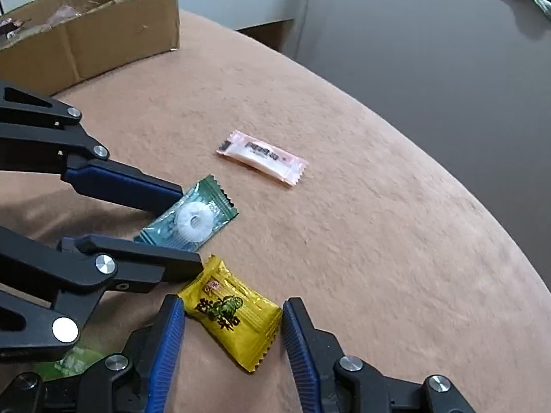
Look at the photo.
**I want a half-size crop that excludes the green packet at (187, 225). Which half do I discard, right or left?
[A] left [B] right**
A

**If you rotated this photo by 180 degrees, would the yellow candy packet at (242, 320) be the higher of the two, compared with the green packet at (187, 225)?
[A] no [B] yes**
B

